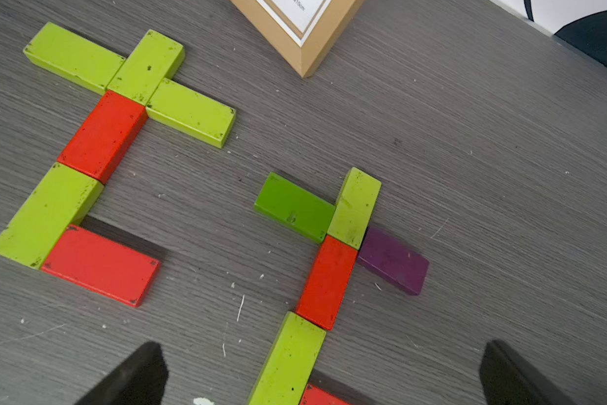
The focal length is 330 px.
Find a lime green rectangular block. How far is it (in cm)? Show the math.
Position in the image: (57, 50)
Opposite edges: (63, 77), (82, 37)
Size in pixels = √((82 − 63)² + (77 − 37)²) = 44 px
True size ≈ 3.3 cm
Depth = focal length × true size / size in pixels = 330 × 3.3 / 44 = 24.8 cm
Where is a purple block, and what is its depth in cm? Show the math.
Position in the image: (387, 257)
Opposite edges: (363, 242), (424, 280)
Size in pixels = √((424 − 363)² + (280 − 242)²) = 72 px
True size ≈ 5.8 cm
Depth = focal length × true size / size in pixels = 330 × 5.8 / 72 = 26.6 cm
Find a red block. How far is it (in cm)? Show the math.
Position in the image: (86, 259)
Opposite edges: (55, 246), (149, 284)
Size in pixels = √((149 − 55)² + (284 − 246)²) = 101 px
True size ≈ 6.1 cm
Depth = focal length × true size / size in pixels = 330 × 6.1 / 101 = 19.9 cm
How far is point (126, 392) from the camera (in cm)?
7.6
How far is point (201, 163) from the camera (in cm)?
26.1
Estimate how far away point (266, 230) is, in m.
0.257
